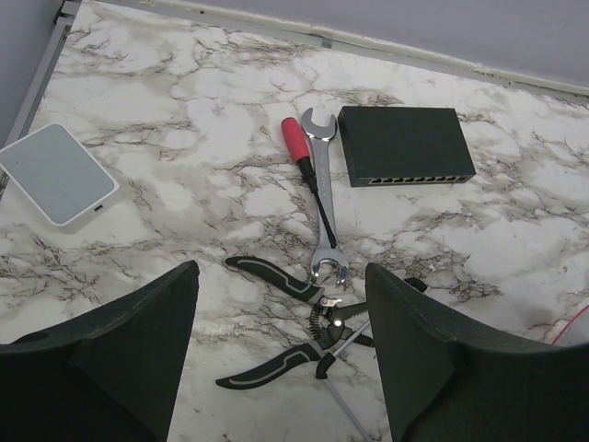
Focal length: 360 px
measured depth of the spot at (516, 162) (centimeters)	49.8
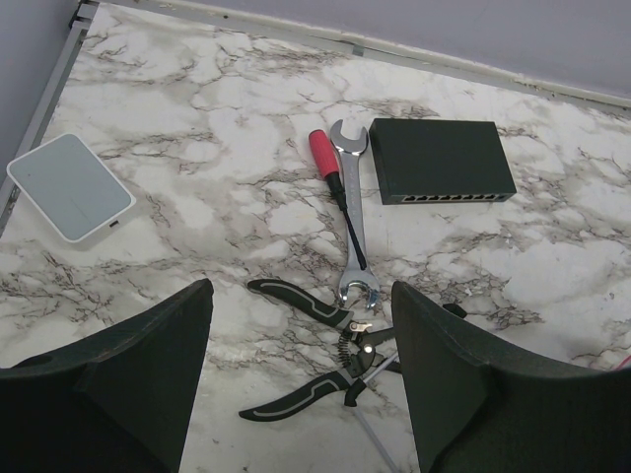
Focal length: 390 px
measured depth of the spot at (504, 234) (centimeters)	44.8
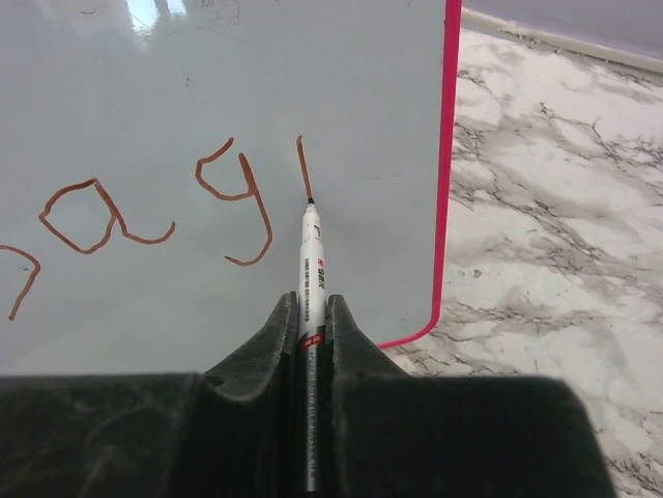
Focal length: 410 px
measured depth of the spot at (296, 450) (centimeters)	9.3
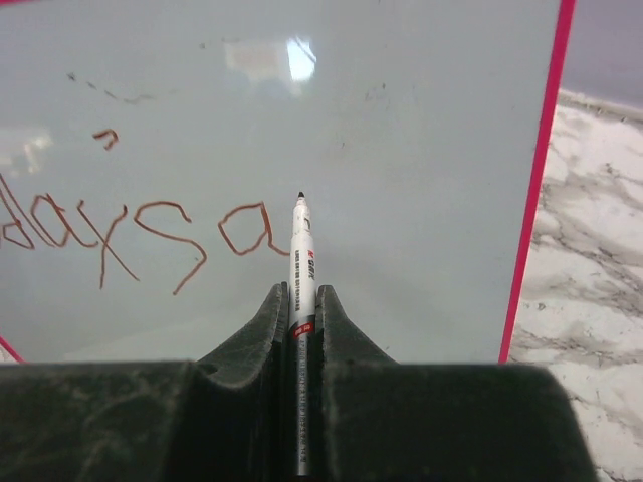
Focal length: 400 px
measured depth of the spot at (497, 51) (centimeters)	17.7
